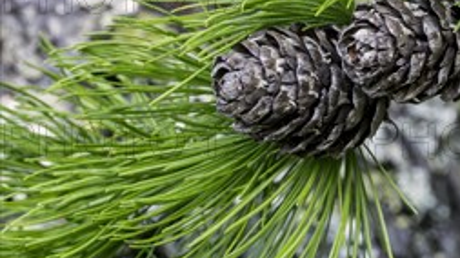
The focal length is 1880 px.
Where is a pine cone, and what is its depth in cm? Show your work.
Position in the image: (295, 91)
Endpoints: (217, 59), (377, 128)
Apparent span = sqrt((377 - 217)^2 + (128 - 59)^2) = 174 px
Physical span: about 3.5 cm
Depth = focal length * physical span / apparent span = 1880 * 3.5 / 174 = 37.8 cm
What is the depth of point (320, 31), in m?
0.385
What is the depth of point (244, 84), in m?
0.372
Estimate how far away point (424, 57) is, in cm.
37.2
